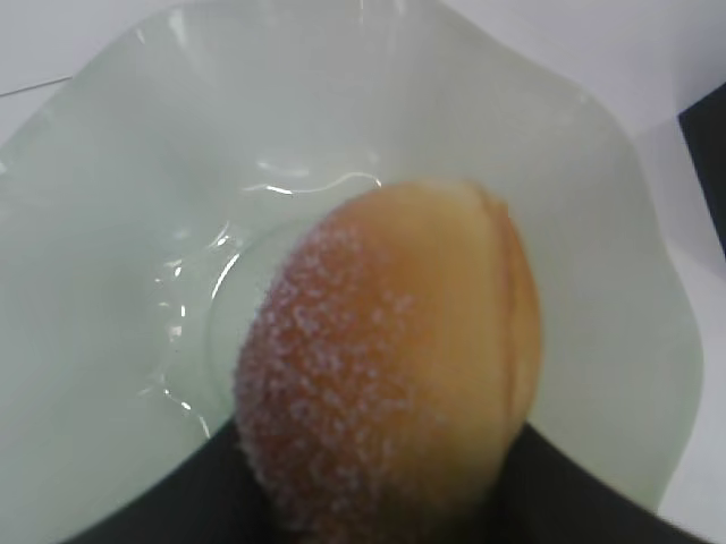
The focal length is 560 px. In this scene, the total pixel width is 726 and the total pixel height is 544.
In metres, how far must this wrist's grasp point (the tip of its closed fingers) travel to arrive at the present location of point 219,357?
0.10

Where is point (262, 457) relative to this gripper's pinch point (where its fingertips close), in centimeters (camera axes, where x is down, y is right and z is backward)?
(-0.3, -1.7, 4.0)

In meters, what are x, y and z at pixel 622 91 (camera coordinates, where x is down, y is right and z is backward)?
(-0.065, 0.103, -0.224)

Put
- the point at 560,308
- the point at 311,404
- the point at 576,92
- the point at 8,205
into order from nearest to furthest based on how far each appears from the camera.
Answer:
the point at 311,404 → the point at 8,205 → the point at 560,308 → the point at 576,92

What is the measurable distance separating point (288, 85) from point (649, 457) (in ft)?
0.62

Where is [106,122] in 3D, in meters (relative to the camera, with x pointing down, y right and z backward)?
(-0.043, -0.084, -0.184)

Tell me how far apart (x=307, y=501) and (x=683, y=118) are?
0.693 feet

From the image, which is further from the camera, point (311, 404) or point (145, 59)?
point (145, 59)

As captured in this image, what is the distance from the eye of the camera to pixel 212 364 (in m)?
0.21

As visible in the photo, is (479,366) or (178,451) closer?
(479,366)

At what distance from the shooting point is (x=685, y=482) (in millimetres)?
206

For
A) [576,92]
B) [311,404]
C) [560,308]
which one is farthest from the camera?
[576,92]

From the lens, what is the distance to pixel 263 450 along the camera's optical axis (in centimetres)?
8.1

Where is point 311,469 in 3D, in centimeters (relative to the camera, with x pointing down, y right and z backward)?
(3.0, -0.7, -7.7)

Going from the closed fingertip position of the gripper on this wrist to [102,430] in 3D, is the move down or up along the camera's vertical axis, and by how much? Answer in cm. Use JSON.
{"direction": "down", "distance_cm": 2.7}

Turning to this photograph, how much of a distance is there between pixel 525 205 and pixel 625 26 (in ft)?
0.30

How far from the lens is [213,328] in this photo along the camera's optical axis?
210mm

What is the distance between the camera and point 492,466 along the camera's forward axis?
0.08m

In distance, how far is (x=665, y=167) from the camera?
0.721 ft

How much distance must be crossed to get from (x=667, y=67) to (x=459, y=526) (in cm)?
21.2

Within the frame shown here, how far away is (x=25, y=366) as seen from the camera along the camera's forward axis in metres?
0.18

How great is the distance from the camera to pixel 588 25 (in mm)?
228

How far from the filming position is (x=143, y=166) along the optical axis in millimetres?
198

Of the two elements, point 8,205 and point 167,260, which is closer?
point 8,205

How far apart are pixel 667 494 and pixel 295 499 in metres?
0.18

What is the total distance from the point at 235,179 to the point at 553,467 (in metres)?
0.17

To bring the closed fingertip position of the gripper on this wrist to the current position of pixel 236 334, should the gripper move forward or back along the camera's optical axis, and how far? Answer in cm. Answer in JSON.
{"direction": "forward", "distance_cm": 8.8}
